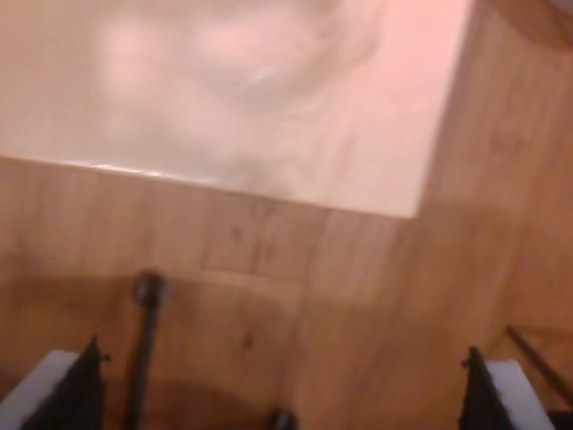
Query: Is point (214,74) nearer the camera than point (192,365), or is it the reverse?
Result: point (214,74)
Query: Work out how far point (234,284) is from point (251,72). Use centimetres. Just the number.
Result: 10.6
Query: Say which is more distant from the camera: point (251,72) or point (234,284).
Result: point (234,284)
Query: Please tell me the depth of point (169,71) as seen from the camera. Use centimetres. Just the number.
Result: 27.8
Query: depth from camera for point (273,122)
Use centimetres. Just the number.
Result: 29.4
Query: Quick one: depth of point (238,137) in centimetres? Just the number.
Result: 29.4
